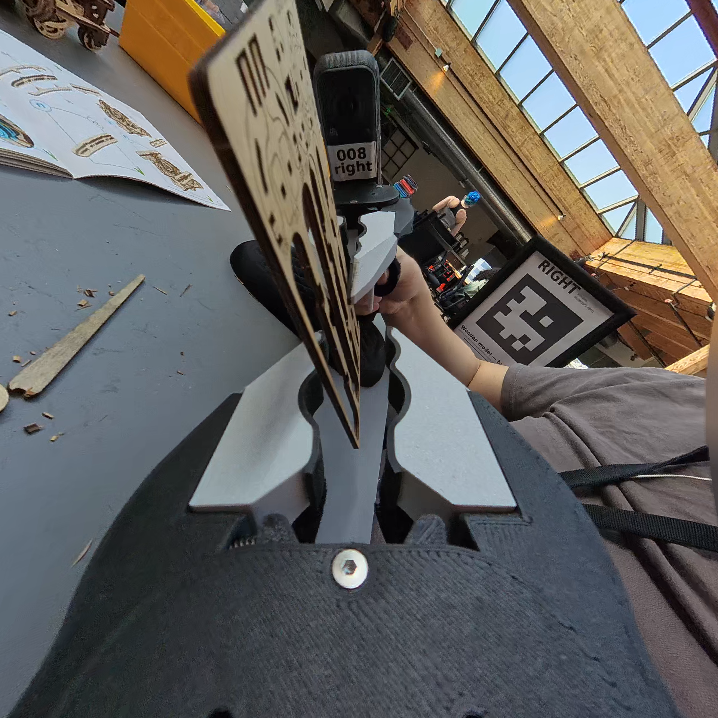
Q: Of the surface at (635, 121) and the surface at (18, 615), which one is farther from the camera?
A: The surface at (635, 121)
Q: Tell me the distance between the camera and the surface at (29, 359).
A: Around 0.115 metres
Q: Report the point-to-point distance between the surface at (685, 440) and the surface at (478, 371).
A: Around 0.213 metres
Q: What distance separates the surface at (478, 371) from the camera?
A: Around 0.430 metres
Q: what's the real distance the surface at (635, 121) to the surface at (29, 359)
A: Around 5.000 metres
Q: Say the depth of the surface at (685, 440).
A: Around 0.244 metres
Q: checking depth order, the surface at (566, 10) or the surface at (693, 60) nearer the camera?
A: The surface at (566, 10)
